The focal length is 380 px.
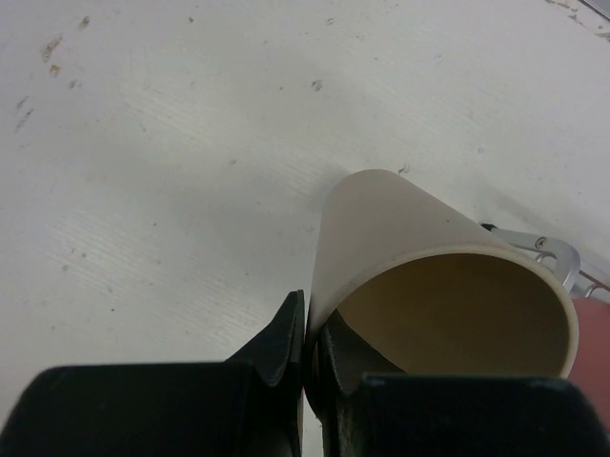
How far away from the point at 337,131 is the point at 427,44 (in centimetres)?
9.2

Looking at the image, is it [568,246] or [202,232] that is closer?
[568,246]

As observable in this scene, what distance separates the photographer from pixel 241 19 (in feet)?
0.837

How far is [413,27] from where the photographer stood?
0.270 metres

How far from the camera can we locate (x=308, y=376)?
0.322 feet

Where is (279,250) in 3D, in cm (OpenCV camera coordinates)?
(-2.5, 1.2, 28.2)

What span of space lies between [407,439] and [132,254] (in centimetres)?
27.6

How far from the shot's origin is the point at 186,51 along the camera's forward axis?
25.4 cm

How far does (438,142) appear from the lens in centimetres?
28.5

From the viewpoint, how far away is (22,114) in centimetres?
24.7

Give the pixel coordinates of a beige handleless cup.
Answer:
(410, 228)

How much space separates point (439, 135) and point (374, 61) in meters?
0.074

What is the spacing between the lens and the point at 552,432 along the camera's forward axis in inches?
1.15

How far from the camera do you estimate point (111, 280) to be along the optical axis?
270 millimetres

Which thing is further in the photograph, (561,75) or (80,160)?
(561,75)

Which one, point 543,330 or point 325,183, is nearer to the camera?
point 543,330

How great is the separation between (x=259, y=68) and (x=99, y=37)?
10.7 cm

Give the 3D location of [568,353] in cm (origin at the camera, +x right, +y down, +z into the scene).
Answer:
(7.6, 3.5, 11.0)
